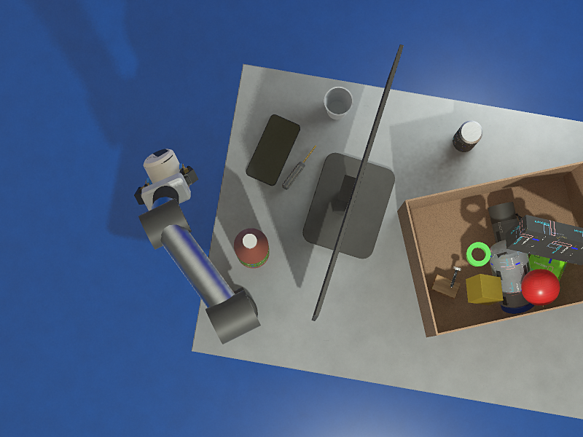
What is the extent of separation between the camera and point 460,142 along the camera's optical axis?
3.14 meters

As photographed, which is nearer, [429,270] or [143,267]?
[429,270]

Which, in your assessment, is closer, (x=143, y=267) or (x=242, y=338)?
(x=242, y=338)

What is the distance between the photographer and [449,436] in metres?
3.85

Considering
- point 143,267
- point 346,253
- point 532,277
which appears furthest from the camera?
point 143,267

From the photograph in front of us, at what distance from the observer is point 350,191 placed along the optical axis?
116.00 inches

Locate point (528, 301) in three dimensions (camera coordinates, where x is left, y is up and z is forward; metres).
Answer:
(-0.518, -0.182, 3.028)

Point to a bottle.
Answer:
[251,247]

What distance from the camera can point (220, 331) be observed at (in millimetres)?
2601

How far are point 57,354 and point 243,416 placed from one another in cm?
54.6

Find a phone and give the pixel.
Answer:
(272,150)

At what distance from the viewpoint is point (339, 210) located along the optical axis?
3.14 meters

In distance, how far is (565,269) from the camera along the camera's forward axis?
3.21 meters

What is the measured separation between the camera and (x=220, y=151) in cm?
392.5

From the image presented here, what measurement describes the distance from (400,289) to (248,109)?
549 millimetres

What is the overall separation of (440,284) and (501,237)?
176 millimetres

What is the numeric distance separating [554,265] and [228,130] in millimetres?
1167

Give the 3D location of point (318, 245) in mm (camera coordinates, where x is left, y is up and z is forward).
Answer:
(-63, -62, 3206)

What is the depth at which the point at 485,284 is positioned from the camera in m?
3.02
